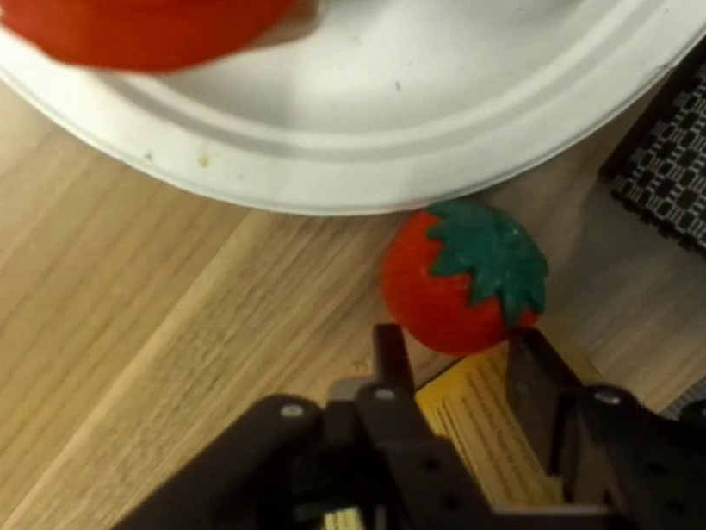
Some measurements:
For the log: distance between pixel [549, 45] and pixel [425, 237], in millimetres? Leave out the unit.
60
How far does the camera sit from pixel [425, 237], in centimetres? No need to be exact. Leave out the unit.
16
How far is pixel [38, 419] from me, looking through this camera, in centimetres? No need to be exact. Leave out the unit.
21
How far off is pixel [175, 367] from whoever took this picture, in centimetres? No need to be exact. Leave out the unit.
21
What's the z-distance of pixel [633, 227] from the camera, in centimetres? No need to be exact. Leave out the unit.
20
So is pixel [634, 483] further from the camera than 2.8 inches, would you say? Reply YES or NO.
YES
